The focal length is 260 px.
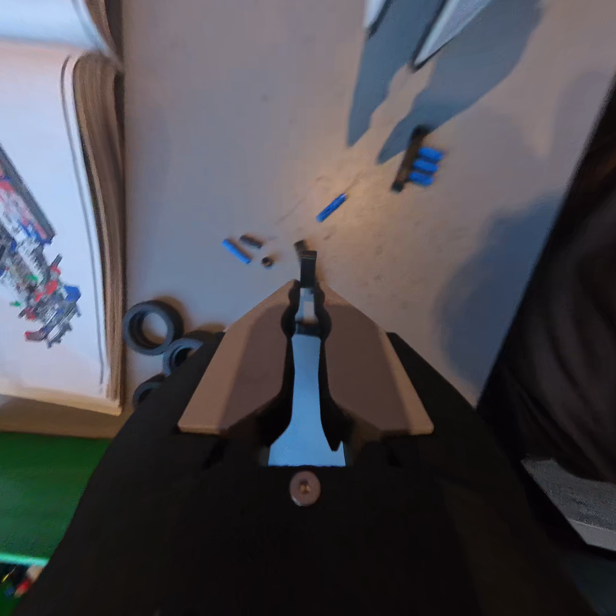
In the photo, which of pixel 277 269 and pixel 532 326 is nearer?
pixel 277 269

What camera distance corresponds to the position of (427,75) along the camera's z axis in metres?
0.167

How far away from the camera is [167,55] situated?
0.587 feet

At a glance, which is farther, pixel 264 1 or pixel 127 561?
pixel 264 1

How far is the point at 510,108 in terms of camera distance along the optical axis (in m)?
0.166

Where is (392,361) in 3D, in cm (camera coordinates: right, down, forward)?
(2.7, 1.7, 8.3)

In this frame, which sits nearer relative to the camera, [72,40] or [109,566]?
[109,566]

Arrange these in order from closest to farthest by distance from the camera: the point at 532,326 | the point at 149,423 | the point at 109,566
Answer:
the point at 109,566
the point at 149,423
the point at 532,326

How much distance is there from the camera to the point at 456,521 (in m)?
0.045

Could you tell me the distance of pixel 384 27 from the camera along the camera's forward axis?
16.4 centimetres

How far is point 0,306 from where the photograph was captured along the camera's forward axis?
0.697ft

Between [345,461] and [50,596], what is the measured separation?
0.632 ft

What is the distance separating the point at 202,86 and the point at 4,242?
0.618 ft

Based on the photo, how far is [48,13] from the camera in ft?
0.510

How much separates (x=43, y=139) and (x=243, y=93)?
0.422ft

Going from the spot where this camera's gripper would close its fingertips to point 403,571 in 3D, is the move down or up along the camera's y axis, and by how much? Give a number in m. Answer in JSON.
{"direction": "down", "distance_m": 0.056}

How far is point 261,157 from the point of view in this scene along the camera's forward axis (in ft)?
0.606

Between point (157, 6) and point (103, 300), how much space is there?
0.673ft

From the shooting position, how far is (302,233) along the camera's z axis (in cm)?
19.1

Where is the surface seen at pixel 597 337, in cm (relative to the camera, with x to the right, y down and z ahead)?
(22.0, 2.3, 19.6)

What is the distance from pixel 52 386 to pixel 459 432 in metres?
0.291

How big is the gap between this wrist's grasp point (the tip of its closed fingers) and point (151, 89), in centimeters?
18.2

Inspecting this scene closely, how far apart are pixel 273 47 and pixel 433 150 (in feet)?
0.416

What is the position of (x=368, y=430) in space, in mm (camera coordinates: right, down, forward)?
(15, 31, 64)

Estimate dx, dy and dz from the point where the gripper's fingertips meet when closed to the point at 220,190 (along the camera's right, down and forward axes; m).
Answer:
(-0.065, -0.072, 0.039)

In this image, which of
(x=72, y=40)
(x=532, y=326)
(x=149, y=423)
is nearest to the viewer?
(x=149, y=423)

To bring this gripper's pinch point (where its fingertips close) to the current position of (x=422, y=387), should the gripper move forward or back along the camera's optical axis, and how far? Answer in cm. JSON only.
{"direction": "back", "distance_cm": 7.7}
